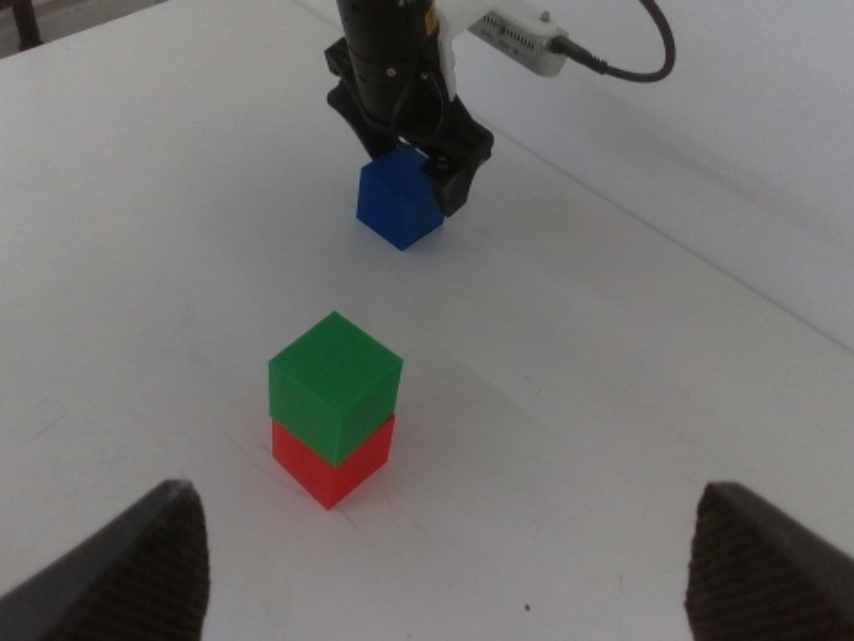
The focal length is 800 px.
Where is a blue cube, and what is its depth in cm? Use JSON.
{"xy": [397, 207], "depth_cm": 59.2}
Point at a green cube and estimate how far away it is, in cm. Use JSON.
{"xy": [333, 373], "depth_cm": 41.4}
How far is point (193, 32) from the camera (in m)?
0.75
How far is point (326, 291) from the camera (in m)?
0.58
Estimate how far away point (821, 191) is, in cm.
57.8
